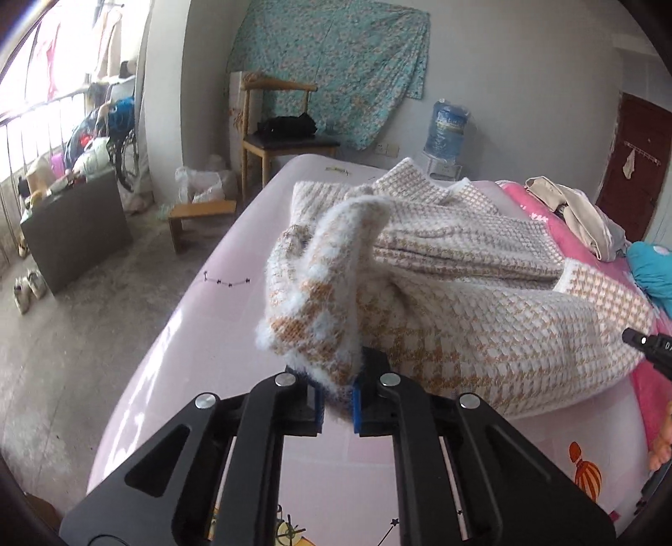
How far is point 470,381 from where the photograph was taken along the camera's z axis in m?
0.109

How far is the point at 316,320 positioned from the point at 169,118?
1535 millimetres

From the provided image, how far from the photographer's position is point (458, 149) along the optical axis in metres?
1.486

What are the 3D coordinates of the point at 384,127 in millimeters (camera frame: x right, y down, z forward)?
(329, -984, 1598)

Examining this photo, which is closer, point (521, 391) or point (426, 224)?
point (521, 391)

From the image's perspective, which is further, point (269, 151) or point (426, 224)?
point (269, 151)

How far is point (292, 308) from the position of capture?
86mm

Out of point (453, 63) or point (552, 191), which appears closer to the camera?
point (552, 191)

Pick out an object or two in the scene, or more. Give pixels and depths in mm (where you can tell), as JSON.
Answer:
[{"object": "floral cloth", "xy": [336, 63], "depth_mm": 1309}, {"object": "sheet", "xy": [202, 336], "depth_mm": 188}, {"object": "sweater", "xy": [483, 319], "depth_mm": 133}, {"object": "water bottle", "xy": [447, 130]}, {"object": "wooden chair", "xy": [277, 144], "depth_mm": 1002}]

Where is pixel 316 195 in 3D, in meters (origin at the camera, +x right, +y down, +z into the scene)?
(-0.031, -0.103, 0.354)

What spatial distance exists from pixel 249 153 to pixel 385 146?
0.957 m

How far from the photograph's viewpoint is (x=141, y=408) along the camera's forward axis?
130 mm

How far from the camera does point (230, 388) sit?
160 millimetres

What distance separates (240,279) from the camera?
0.246 meters

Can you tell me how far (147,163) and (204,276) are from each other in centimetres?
150.7

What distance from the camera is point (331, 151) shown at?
1.154m

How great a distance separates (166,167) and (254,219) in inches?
51.82

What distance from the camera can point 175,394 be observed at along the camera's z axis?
0.146 meters
